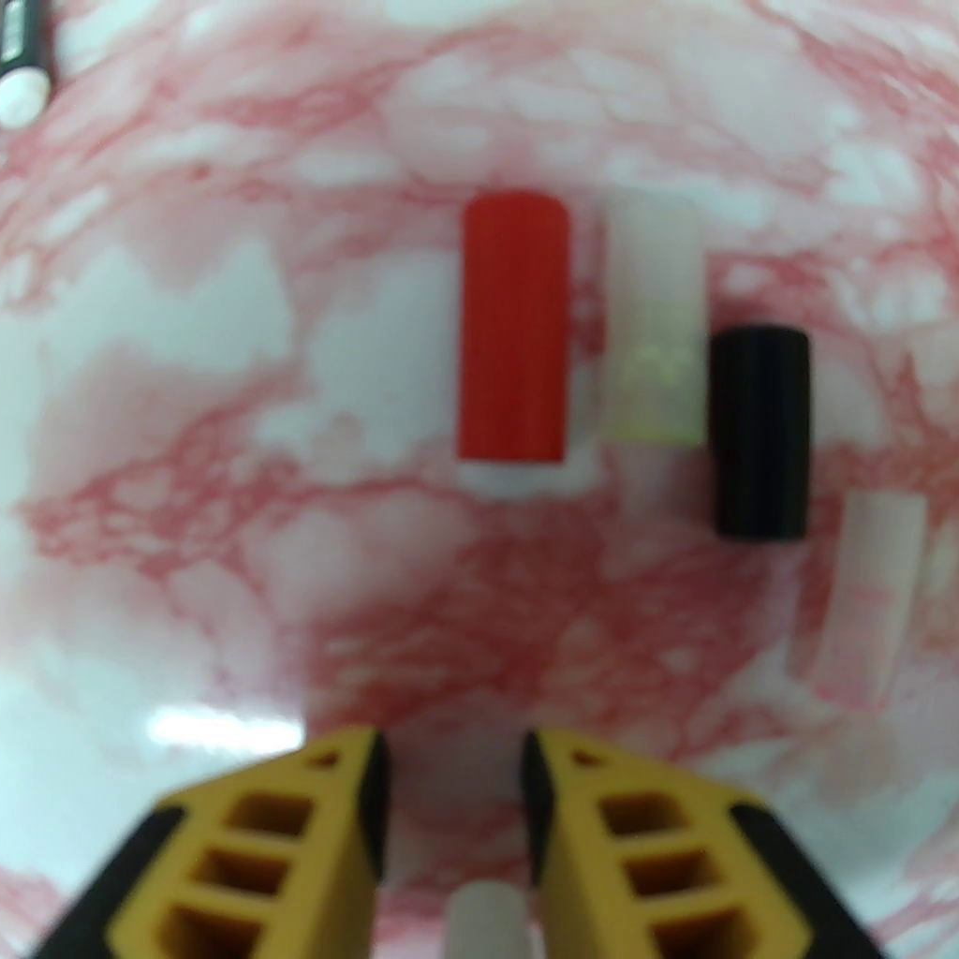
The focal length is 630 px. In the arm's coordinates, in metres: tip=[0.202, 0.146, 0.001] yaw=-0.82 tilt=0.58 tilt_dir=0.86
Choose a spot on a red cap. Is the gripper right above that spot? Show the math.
Red cap: pixel (514, 234)
Going straight down, the gripper lands at: (474, 753)
Offset right in the picture ≈ 0.008 m
Offset up in the picture ≈ 0.077 m
Picture right, in the arm's axes = (cos(yaw), sin(yaw)) = (cos(-0.82), sin(-0.82)) = (0.682, -0.731)
Picture up, in the arm's axes = (-sin(yaw), cos(yaw)) = (0.731, 0.682)
Move = offset right × picture right + offset up × picture up = 0.008 × (0.682, -0.731) + 0.077 × (0.731, 0.682) = (0.062, 0.047) m
Goal = tip + move = (0.202, 0.146) + (0.062, 0.047) = (0.264, 0.193) m
Length of the move = √(0.062² + 0.047²) = 0.078 m
Lined up (within 0.02 m)? 0.078 ≥ 0.02, so no
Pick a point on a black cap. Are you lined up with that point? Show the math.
Black cap: pixel (759, 394)
Going straight down, the gripper lands at: (474, 753)
Offset right in the picture ≈ 0.042 m
Offset up in the picture ≈ 0.055 m
Picture right, in the arm's axes = (cos(yaw), sin(yaw)) = (cos(-0.82), sin(-0.82)) = (0.682, -0.731)
Picture up, in the arm's axes = (-sin(yaw), cos(yaw)) = (0.731, 0.682)
Move = offset right × picture right + offset up × picture up = 0.042 × (0.682, -0.731) + 0.055 × (0.731, 0.682) = (0.069, 0.007) m
Goal = tip + move = (0.202, 0.146) + (0.069, 0.007) = (0.271, 0.153) m
Length of the move = √(0.069² + 0.007²) = 0.069 m
Lined up (within 0.02 m)? 0.069 ≥ 0.02, so no
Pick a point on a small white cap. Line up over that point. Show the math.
Small white cap: pixel (19, 97)
Going straight down, the gripper lands at: (474, 753)
Offset right in the picture ≈ -0.101 m
Offset up in the picture ≈ 0.132 m
Picture right, in the arm's axes = (cos(yaw), sin(yaw)) = (cos(-0.82), sin(-0.82)) = (0.682, -0.731)
Picture up, in the arm's axes = (-sin(yaw), cos(yaw)) = (0.731, 0.682)
Move = offset right × picture right + offset up × picture up = -0.101 × (0.682, -0.731) + 0.132 × (0.731, 0.682) = (0.028, 0.164) m
Goal = tip + move = (0.202, 0.146) + (0.028, 0.164) = (0.230, 0.310) m
Length of the move = √(0.028² + 0.164²) = 0.166 m
Already lined up (within 0.02 m)? 0.166 ≥ 0.02, so no
